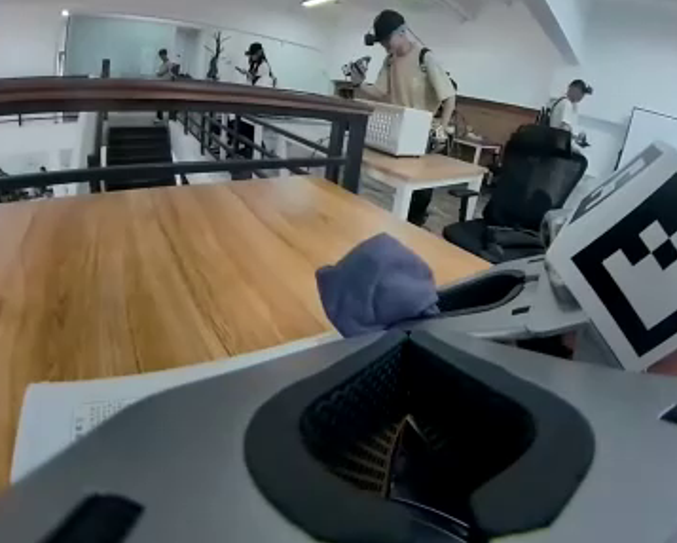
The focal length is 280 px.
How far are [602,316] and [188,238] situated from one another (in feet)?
1.76

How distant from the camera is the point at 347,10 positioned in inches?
171.85

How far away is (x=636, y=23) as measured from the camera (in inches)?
54.28

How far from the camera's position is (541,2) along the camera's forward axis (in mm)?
1180

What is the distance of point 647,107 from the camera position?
5.826ft

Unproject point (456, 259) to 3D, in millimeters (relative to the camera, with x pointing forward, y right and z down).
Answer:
(527, 225, -17)

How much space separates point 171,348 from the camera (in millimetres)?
305

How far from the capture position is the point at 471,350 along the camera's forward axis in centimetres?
9.0

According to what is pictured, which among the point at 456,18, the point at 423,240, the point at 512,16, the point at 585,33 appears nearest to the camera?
the point at 423,240

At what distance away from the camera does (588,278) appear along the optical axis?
0.276 feet

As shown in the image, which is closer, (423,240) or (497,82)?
(423,240)

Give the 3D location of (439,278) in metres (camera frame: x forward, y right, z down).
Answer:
(0.467, 0.166, 0.016)

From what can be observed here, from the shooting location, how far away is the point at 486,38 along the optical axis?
3.05 metres

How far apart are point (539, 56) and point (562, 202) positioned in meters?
3.30

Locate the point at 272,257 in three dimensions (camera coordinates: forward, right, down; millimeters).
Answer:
(473, -107, -21)

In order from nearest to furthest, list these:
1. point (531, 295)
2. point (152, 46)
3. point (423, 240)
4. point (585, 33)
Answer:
point (531, 295), point (423, 240), point (585, 33), point (152, 46)

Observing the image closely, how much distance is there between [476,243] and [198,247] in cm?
122.0

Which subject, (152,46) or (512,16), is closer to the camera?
(512,16)

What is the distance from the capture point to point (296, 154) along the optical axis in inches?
69.42

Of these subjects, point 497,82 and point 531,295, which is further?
point 497,82

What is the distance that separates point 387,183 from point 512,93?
3699 mm

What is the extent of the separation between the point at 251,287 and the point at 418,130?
50.44 inches

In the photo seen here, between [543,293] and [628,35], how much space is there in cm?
451.0
